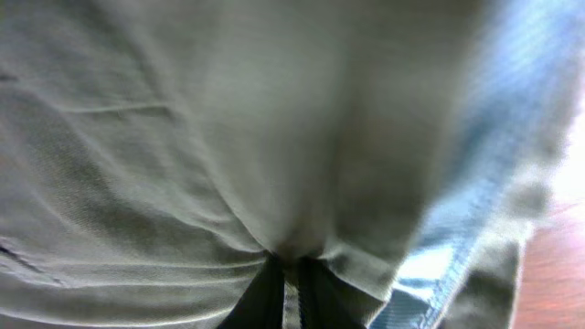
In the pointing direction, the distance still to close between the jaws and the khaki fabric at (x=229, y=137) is 0.3 inches.
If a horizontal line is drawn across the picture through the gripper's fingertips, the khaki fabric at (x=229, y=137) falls above it.
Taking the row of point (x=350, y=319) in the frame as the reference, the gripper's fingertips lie above it.
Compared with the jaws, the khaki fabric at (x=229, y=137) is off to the left.
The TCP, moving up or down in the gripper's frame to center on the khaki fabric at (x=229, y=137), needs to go 1.7 inches up.
